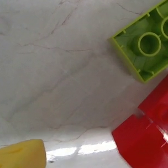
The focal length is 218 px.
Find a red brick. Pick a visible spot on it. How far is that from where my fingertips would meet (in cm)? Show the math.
Where the fingertips would meet: pixel (116, 150), depth ≈ 9.3 cm
Red brick: pixel (149, 148), depth ≈ 11.3 cm
Ahead = object depth − fingertip depth = 11.3 − 9.3 = 2.0 cm
Right of the fingertips ≈ 1.7 cm
Down from the fingertips ≈ 0.7 cm
Total distance = √(ahead² + right² + down²) = √(2.0² + 1.7² + 0.7²) = 2.7 cm
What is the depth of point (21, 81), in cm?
12.9
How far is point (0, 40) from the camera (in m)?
0.13
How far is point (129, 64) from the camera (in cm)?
12.1
